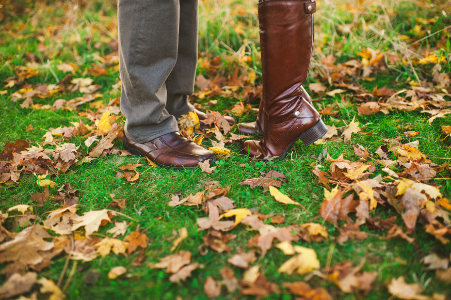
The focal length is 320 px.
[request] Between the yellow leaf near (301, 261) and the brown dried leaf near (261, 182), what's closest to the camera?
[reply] the yellow leaf
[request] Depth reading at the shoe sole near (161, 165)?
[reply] 37.7 in
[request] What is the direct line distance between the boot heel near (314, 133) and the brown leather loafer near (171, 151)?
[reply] 17.0 in
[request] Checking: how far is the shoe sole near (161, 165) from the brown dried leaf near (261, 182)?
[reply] 12.4 in
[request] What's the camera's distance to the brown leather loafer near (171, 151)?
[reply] 37.8 in
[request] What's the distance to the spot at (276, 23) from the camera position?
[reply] 31.9 in
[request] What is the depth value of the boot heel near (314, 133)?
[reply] 36.8 in
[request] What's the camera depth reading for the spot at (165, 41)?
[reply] 33.6 in
